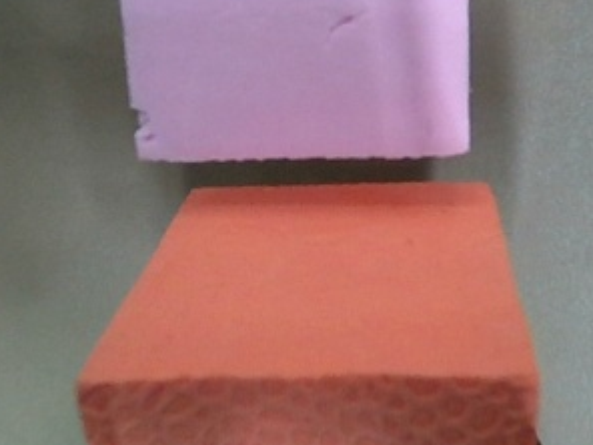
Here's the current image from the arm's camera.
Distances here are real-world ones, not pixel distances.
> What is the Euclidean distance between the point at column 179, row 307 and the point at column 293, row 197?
1.6 in.
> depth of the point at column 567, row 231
7.6 in.
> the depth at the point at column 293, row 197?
5.9 in.
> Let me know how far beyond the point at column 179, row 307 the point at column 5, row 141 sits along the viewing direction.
3.8 in.
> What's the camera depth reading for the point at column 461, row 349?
4.0 in.
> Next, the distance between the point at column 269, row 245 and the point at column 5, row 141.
4.4 in.
